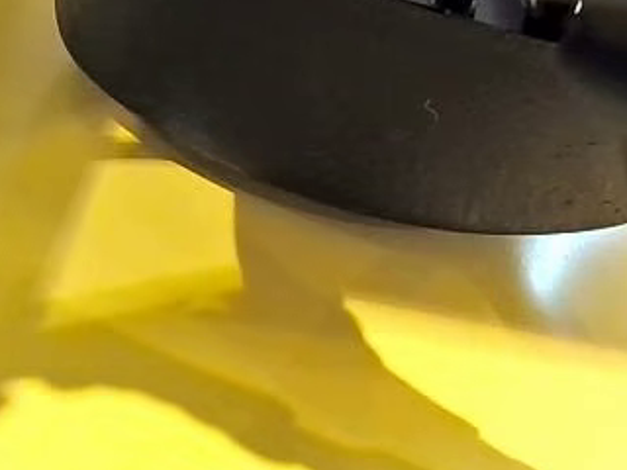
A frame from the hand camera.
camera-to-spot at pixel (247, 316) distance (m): 0.11
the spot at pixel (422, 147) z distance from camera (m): 0.12
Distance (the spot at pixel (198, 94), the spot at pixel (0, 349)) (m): 0.06
